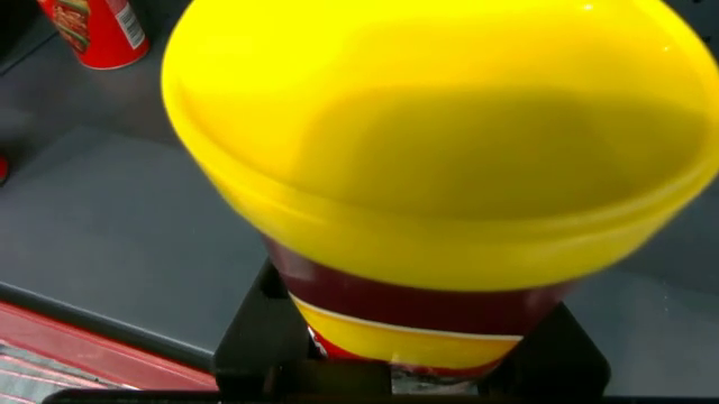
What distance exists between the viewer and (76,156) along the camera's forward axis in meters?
0.293

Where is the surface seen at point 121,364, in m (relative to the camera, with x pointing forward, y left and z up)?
(0.215, 0.140, -0.096)

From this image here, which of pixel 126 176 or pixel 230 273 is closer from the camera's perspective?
pixel 230 273

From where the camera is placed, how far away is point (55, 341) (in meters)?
0.220

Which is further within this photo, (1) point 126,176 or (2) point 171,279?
(1) point 126,176

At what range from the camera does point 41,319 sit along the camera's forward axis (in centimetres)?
22.1

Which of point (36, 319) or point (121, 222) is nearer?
point (36, 319)

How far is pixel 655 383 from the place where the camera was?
0.218 metres

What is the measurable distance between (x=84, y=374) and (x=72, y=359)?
1.2 centimetres

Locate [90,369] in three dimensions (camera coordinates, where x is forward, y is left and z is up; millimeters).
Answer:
(221, 163, -102)

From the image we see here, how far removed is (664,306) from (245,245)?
285 millimetres

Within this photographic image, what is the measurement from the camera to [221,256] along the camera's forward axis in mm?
248

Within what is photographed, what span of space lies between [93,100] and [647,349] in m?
0.470

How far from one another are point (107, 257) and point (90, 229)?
0.029 metres

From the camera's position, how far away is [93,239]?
251 millimetres

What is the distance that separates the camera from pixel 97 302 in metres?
0.225

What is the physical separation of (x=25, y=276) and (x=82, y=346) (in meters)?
0.063

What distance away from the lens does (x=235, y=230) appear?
0.260 meters

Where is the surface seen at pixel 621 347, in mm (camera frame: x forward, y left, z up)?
(229, -162, -91)

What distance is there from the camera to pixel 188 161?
0.296 meters

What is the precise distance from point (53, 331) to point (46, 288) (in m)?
0.028
